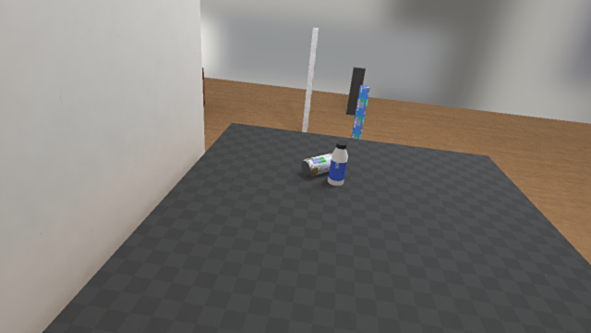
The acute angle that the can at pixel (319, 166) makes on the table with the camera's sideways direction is 35 deg.
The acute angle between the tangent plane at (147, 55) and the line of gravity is 0 deg.
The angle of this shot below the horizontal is 27 deg.
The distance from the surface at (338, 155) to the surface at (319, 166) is 8.0 cm.
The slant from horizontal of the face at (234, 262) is 0 deg.
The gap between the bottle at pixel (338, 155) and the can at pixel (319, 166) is 1.8 cm.
